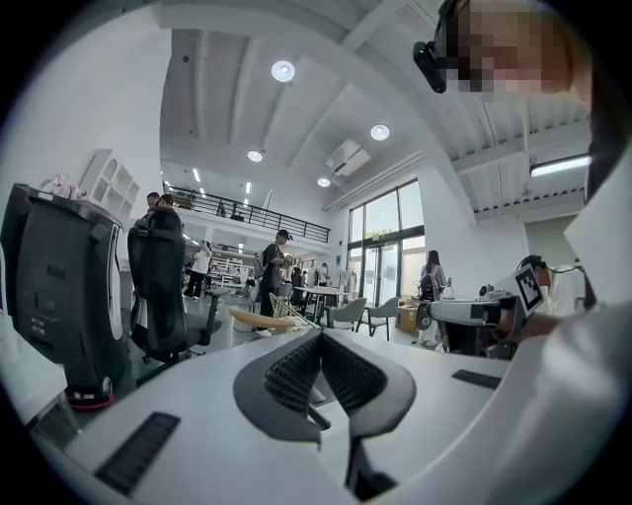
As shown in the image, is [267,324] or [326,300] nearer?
[267,324]

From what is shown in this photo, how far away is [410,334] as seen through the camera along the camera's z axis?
249.1 centimetres

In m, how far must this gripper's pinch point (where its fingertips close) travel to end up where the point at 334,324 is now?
1.474

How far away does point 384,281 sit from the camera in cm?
468.2

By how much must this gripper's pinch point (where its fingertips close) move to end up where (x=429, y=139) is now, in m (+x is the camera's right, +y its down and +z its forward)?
(1.131, -1.231, 0.981)

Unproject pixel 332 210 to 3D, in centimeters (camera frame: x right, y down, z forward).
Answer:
(75.5, -223.7, 742.0)

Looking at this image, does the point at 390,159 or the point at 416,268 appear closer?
the point at 416,268

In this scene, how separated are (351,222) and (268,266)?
5367 mm

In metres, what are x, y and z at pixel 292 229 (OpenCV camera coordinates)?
(-1.094, -1.122, 6.556)

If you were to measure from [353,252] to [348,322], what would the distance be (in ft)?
16.298

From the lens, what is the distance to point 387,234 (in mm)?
4868

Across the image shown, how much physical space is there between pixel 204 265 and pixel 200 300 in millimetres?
883

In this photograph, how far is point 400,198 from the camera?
4.655 metres

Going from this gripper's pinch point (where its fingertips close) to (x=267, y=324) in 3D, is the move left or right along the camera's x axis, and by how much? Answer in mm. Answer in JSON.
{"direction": "left", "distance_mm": 235}

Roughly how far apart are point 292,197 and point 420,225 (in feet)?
17.289

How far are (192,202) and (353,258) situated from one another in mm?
7060

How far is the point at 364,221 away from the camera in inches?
235.88

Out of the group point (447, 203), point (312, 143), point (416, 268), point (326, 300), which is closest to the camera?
point (326, 300)

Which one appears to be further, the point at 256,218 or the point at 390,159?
the point at 256,218

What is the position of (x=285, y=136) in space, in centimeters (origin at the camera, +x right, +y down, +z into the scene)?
(-118.6, -445.4, 473.3)

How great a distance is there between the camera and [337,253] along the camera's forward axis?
6614mm

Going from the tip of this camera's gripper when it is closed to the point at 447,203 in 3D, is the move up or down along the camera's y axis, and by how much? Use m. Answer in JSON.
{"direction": "up", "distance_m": 1.324}

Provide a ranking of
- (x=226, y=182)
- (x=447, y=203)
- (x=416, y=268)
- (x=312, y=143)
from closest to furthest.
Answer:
(x=447, y=203) → (x=416, y=268) → (x=312, y=143) → (x=226, y=182)

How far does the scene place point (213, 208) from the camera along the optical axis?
5246mm

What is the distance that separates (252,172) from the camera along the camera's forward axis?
5.707 m

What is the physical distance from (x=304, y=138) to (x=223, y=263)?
5.725 m

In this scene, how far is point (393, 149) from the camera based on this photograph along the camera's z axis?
4304 millimetres
